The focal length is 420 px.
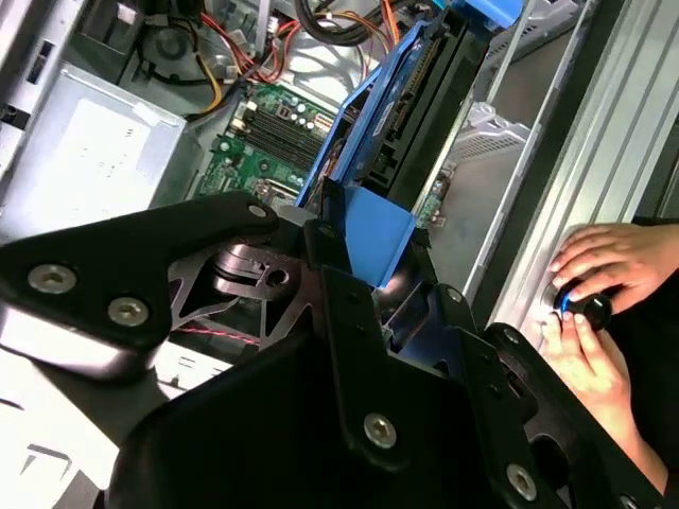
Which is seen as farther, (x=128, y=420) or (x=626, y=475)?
(x=626, y=475)

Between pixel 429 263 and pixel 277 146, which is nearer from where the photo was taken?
pixel 429 263

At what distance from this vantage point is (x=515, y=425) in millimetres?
80

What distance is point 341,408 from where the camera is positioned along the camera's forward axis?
6.4 centimetres

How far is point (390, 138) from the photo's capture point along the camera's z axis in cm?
14.2

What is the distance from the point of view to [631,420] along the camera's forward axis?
21.16 inches

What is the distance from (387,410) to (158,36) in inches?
17.74

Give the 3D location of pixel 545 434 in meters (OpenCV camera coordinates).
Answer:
(0.049, 0.043, 0.098)

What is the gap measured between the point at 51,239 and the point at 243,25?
0.42 m

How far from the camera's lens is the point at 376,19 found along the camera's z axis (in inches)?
15.72

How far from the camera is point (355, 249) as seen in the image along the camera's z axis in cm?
12.8

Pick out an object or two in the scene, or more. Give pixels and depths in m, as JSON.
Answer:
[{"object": "blue carrier", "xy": [393, 116], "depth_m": 0.143}]

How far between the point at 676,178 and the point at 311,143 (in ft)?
5.22

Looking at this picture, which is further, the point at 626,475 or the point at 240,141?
the point at 240,141

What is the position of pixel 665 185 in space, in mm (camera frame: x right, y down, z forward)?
(1164, -239, 1473)

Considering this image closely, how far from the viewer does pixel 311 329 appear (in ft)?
0.29

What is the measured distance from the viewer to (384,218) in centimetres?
13.4

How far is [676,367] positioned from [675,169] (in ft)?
3.93
